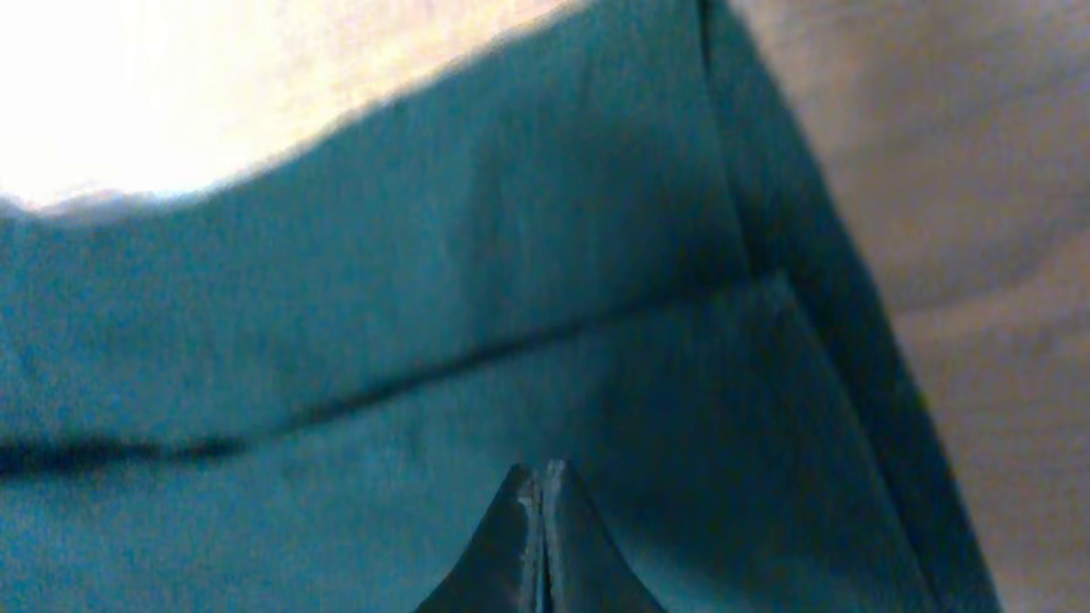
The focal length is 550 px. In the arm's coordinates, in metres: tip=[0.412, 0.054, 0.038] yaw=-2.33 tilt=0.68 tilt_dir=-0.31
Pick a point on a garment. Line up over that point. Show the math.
Garment: at (539, 278)
Going straight down, the gripper lands at: (587, 480)
Gap right in the picture ~ -0.015 m
Gap up in the picture ~ 0.049 m
Picture right, in the arm's axes = (cos(yaw), sin(yaw)) = (cos(-2.33), sin(-2.33)) = (-0.688, -0.725)
Picture up, in the arm's axes = (-sin(yaw), cos(yaw)) = (0.725, -0.688)
Move = gap right * picture right + gap up * picture up = -0.015 * (-0.688, -0.725) + 0.049 * (0.725, -0.688) = (0.046, -0.023) m
New position = tip + move = (0.412, 0.054) + (0.046, -0.023) = (0.458, 0.031) m
Distance to move = sqrt(0.046**2 + (-0.023)**2) = 0.051 m
Already lined up (within 0.02 m)? 0.051 >= 0.02, so no
